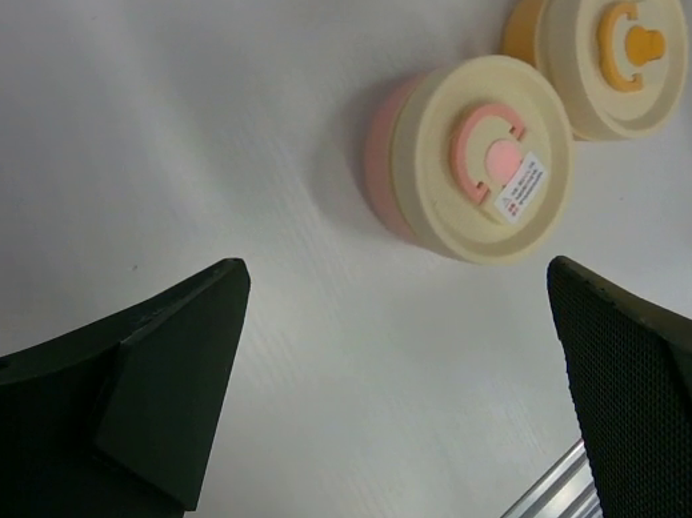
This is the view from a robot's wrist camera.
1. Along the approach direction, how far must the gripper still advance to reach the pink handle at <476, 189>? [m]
Looks like 0.10 m.
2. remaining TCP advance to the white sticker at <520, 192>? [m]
Estimated 0.11 m.
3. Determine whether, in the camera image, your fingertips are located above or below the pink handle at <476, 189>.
The fingertips appear below the pink handle at <476, 189> in the camera image.
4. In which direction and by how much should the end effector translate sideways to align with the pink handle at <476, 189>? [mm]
45 mm to the right, approximately.
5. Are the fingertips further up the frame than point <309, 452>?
Yes.
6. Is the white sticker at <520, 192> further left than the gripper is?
No.
